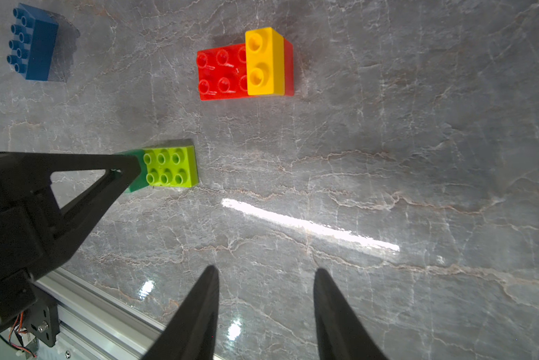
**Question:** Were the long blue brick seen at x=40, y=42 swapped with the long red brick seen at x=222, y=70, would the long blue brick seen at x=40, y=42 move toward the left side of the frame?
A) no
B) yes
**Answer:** A

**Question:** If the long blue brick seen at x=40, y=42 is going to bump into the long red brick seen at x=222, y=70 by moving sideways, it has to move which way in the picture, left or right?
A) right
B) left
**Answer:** A

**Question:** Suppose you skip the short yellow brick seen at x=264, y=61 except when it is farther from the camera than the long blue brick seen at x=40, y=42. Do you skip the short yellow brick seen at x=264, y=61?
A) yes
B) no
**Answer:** A

